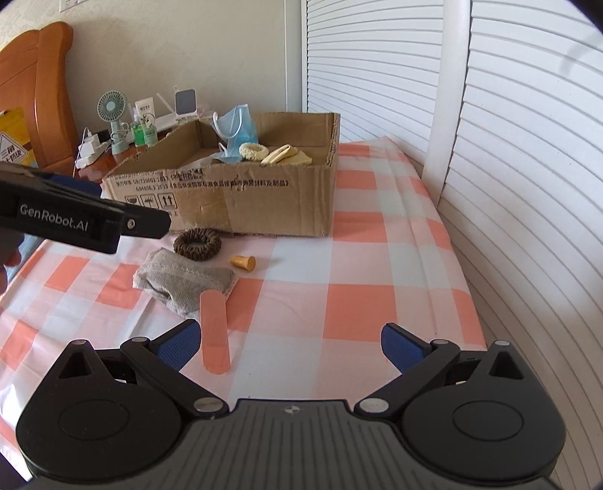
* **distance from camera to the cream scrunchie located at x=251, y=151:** 14.9 in
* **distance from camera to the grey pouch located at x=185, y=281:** 8.2 in
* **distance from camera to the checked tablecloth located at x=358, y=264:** 9.6 in
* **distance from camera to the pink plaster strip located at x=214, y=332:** 7.4 in
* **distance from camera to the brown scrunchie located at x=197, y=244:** 10.7 in
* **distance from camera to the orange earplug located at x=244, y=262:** 9.5 in
